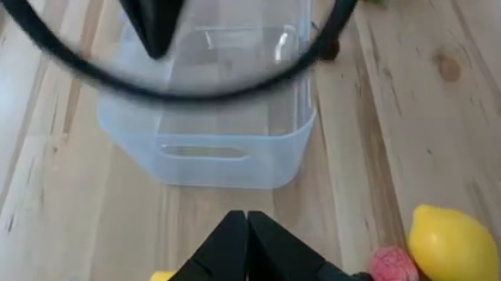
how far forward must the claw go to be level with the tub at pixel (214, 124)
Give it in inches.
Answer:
About 8.9 in along the axis.
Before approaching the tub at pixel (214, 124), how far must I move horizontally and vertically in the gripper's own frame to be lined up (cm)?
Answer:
It's 1.3 cm left and 2.6 cm down in the gripper's frame.
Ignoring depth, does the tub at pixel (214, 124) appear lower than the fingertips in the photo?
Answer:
No.
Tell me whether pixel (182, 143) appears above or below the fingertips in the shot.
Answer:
In the shot, pixel (182, 143) is above the fingertips.
